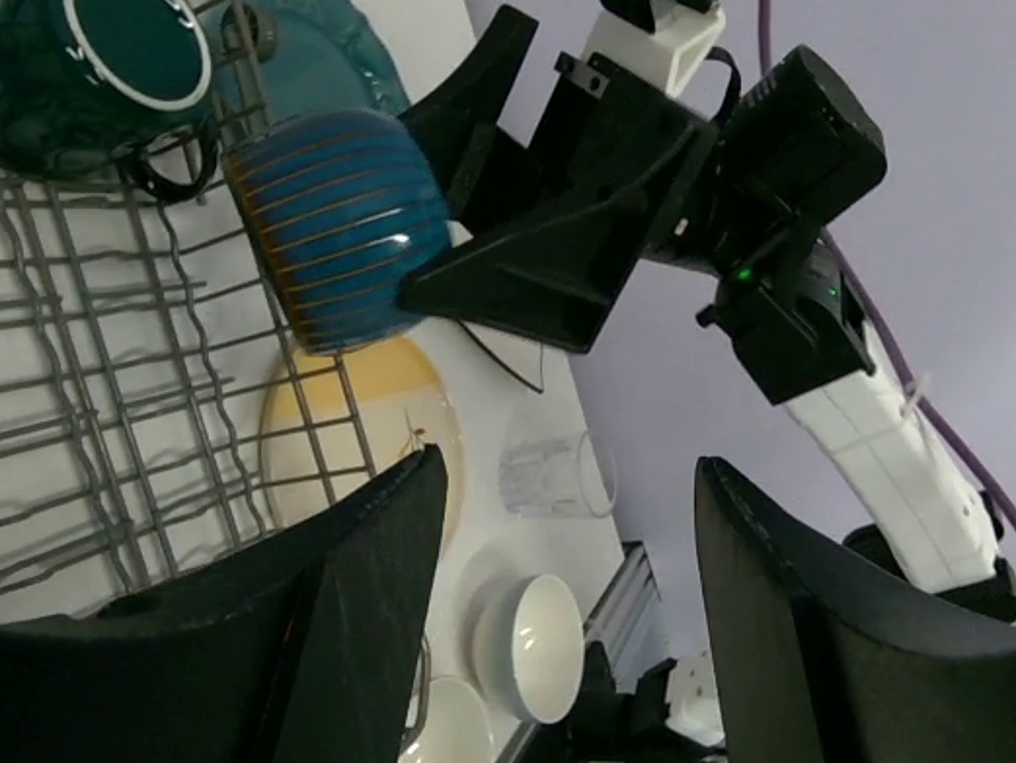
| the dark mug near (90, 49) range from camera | 0.317 metres |
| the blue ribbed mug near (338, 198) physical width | 0.066 metres |
